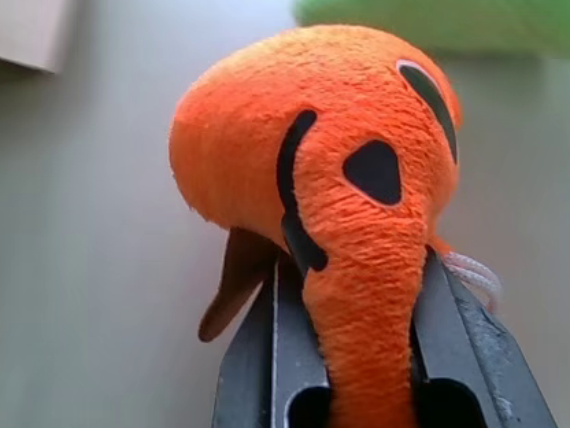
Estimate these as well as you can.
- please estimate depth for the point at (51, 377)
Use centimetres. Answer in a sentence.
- The point at (51, 377) has a depth from the camera of 12.0 centimetres.
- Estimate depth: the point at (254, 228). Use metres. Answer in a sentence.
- The z-distance from the camera to the point at (254, 228) is 0.084 metres.
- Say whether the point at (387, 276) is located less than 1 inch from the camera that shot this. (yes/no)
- No
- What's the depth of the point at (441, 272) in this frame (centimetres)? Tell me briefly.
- The point at (441, 272) is at a depth of 7.7 centimetres.
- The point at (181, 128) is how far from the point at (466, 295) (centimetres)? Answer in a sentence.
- A straight line from the point at (466, 295) to the point at (181, 128) would be 5.3 centimetres long.
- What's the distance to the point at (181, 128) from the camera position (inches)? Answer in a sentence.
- The distance between the lens and the point at (181, 128) is 3.6 inches.
